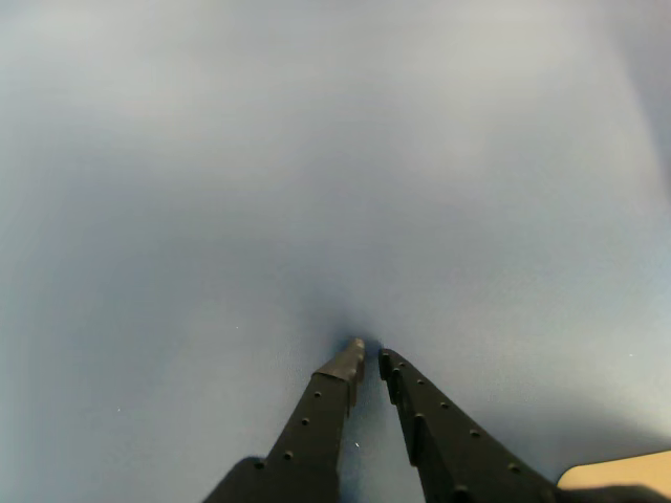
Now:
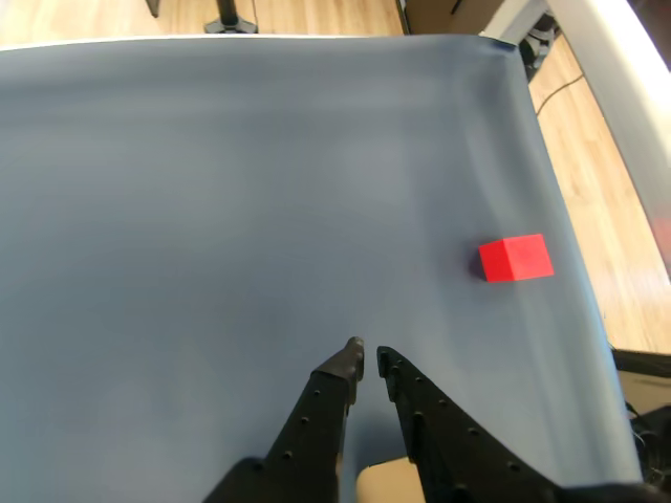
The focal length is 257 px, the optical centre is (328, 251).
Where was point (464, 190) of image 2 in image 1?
out of view
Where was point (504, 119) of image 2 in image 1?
out of view
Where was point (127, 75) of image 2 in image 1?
out of view
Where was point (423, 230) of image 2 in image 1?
out of view
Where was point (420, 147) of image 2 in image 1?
out of view
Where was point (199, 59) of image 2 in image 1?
out of view
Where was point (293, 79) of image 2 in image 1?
out of view
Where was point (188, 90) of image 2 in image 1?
out of view
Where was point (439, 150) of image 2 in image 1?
out of view
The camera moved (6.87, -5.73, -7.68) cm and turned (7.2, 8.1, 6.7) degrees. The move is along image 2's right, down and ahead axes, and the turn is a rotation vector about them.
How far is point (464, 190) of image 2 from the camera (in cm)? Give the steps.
In image 1: out of view, so can't triangulate
Depth ~ 22.6 cm
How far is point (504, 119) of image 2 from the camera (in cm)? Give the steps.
In image 1: out of view, so can't triangulate
Depth ~ 23.4 cm
